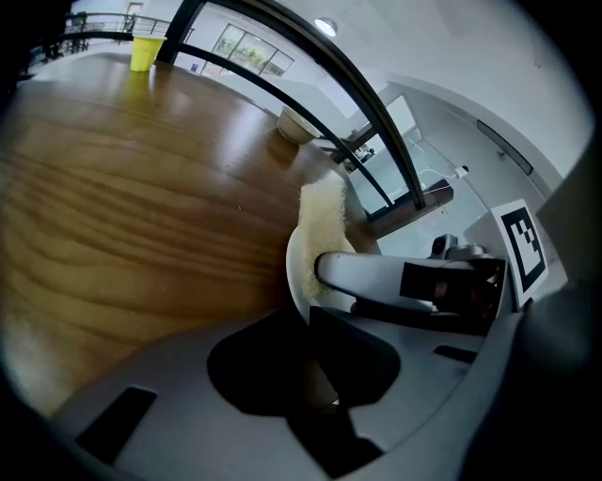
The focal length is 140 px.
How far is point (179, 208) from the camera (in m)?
0.089
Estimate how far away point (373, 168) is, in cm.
359.9
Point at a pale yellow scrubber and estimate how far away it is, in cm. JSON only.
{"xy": [323, 199], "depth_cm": 9.9}
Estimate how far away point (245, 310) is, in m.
0.094
